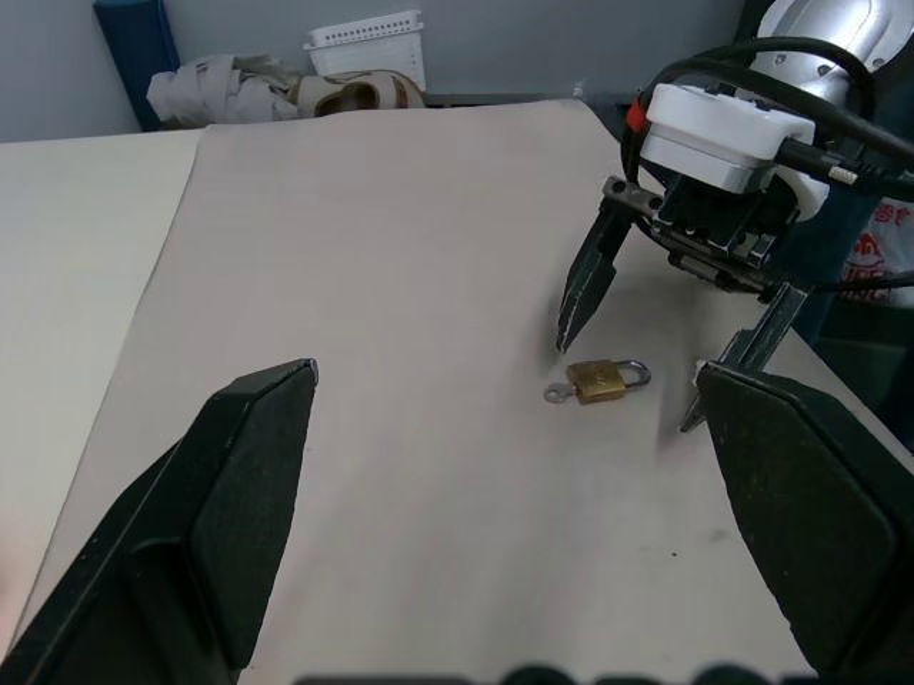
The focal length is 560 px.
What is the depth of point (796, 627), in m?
0.073
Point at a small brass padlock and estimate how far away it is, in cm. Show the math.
Position in the image: (597, 381)
Endpoints: (547, 388), (651, 374)
Apparent size = √((651 - 547)² + (388 - 374)²) = 105 px
Physical size ≈ 5.4 cm
Distance = focal length × physical size / apparent size = 560 × 5.4 / 105 = 28.8 cm
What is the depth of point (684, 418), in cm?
26.4
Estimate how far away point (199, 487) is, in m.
0.062
